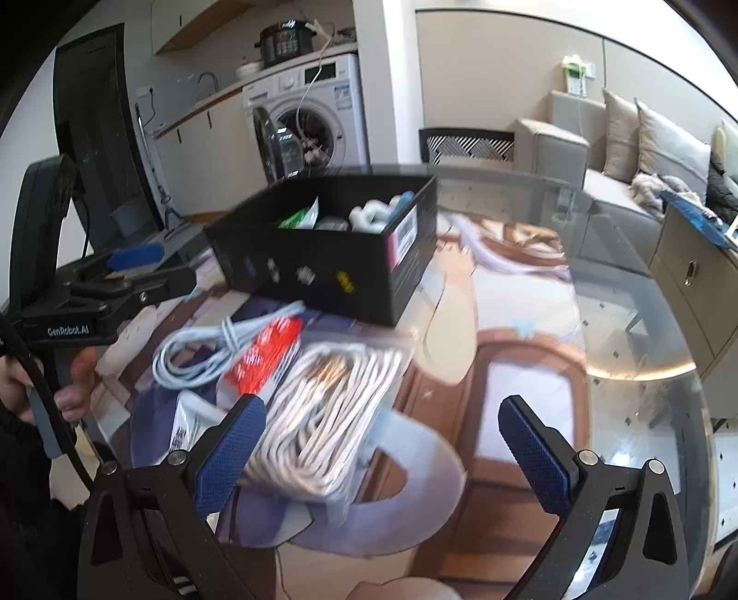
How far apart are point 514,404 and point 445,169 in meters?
0.552

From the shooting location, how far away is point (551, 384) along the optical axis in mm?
150

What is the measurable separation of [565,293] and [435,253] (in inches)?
5.04

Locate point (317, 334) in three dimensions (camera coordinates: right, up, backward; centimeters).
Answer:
(-4.7, -1.1, -20.1)

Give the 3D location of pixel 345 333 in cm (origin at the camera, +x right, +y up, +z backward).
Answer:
(-2.7, -1.0, -20.0)

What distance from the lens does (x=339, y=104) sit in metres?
0.908

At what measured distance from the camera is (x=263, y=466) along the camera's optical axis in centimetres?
11.4

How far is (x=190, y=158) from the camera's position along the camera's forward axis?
139.9 centimetres

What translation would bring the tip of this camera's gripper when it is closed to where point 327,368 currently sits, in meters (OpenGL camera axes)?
(-0.033, 0.009, -0.026)

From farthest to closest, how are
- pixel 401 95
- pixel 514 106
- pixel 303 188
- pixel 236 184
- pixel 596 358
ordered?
1. pixel 236 184
2. pixel 514 106
3. pixel 401 95
4. pixel 303 188
5. pixel 596 358

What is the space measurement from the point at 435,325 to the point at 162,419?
0.217 m

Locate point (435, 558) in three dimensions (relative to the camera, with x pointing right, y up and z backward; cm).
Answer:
(2.3, -10.7, -9.2)

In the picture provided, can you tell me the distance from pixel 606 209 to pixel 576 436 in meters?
0.930

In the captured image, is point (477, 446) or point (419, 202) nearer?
point (477, 446)

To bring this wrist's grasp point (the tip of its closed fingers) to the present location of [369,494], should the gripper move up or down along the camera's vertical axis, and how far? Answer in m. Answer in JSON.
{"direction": "down", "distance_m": 0.049}

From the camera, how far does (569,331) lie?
0.582 ft

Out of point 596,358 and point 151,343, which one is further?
point 151,343

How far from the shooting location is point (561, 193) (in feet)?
1.440

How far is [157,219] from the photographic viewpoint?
5.488 feet

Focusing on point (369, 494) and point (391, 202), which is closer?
point (369, 494)

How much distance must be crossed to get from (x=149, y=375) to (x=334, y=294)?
186 mm

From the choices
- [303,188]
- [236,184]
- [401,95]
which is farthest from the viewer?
[236,184]

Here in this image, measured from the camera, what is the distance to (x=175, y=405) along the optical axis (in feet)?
0.532

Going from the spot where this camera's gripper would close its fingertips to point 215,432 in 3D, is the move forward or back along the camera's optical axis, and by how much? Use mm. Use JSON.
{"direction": "back", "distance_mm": 55}

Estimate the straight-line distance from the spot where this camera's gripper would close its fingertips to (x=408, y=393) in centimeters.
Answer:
3.5

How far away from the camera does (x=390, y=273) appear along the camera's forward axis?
6.64 inches

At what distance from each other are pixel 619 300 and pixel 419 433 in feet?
0.734
